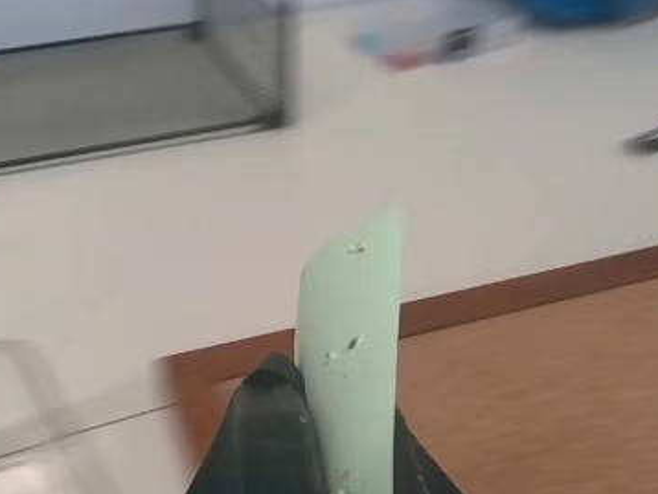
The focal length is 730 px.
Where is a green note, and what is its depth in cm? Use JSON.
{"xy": [351, 366], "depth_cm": 8.0}
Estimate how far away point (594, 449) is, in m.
0.24
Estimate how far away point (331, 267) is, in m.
0.09
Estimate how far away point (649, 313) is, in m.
0.29
